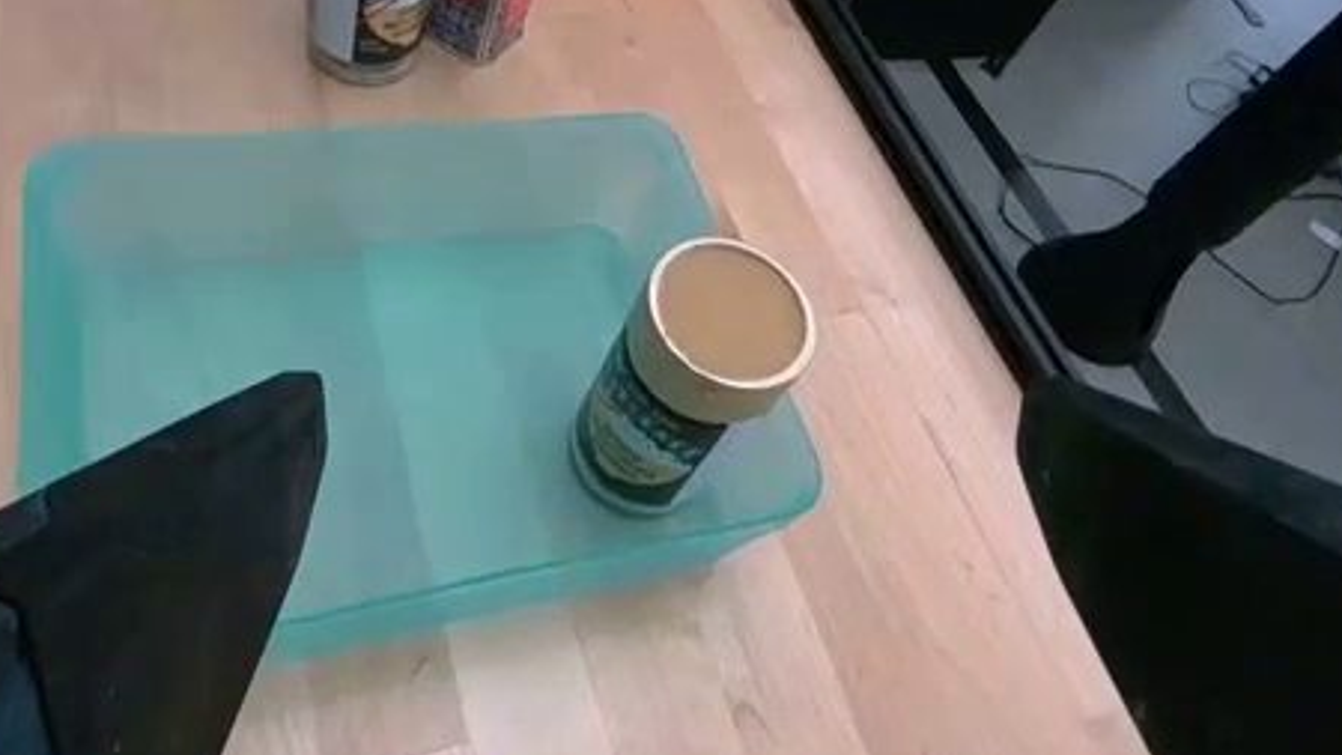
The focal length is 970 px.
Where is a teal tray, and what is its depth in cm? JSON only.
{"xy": [407, 258], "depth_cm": 42.9}
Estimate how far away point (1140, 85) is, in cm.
220.2
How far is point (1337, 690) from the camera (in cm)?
6.7
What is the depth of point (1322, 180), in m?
2.153
